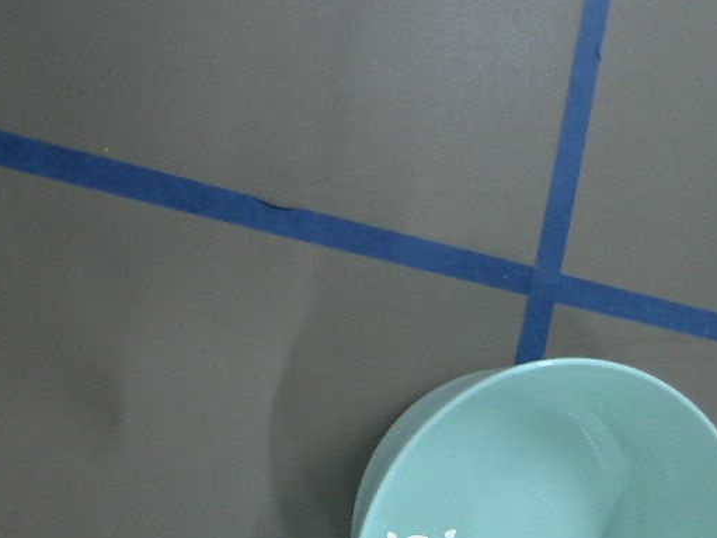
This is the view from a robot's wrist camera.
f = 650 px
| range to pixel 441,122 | 21 cm |
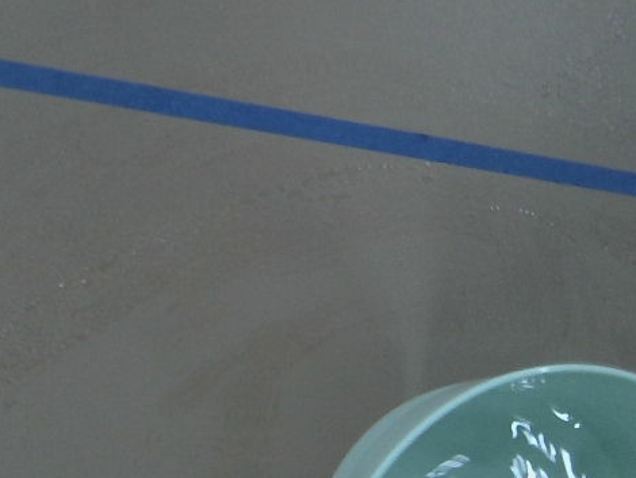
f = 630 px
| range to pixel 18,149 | 23 cm |
